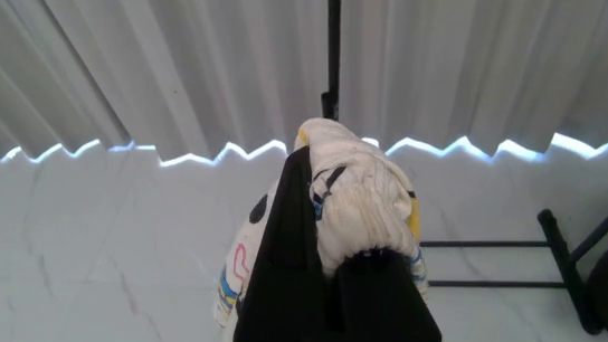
**How far does the point at 103,141 sit from the point at 541,91 (cm)? Return JSON.**
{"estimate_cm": 178}

**the camera and the point at 103,141 less than 82 cm apart? Return JSON.**
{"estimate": false}

**Straight-line distance, the point at 66,138 to the point at 150,298 (cm)? Return JSON.**
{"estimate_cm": 90}

**Which one is farther, camera-wise: the point at 150,298 or the point at 198,108? Return JSON.**
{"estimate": "point at 198,108"}

**Distance of the point at 541,91 from the lens (cm)? Return JSON.**
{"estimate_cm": 132}

**Need the camera-distance difference: the point at 66,138 minus the point at 40,290. I need it in cm. Return JSON.**
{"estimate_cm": 35}

